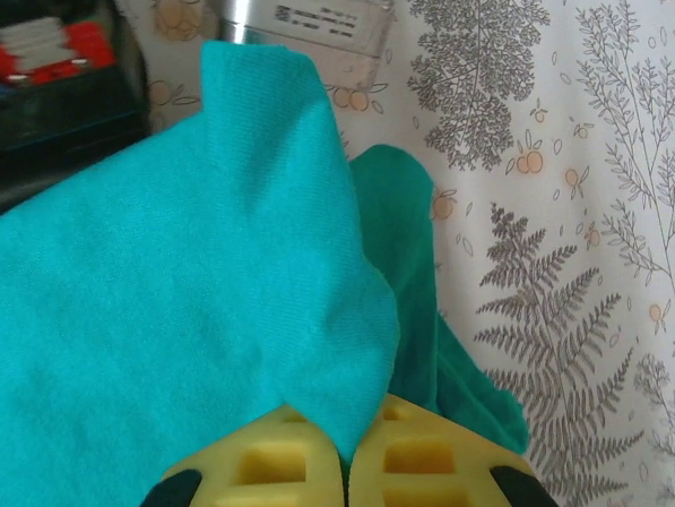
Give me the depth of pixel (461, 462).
6.4 cm
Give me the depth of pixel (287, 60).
7.2 cm
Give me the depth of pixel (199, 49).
17.7 cm
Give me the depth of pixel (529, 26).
22.8 cm
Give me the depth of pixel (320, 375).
7.5 cm
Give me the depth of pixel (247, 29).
11.0 cm
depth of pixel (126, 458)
9.8 cm
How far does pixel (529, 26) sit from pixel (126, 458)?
25.7 cm
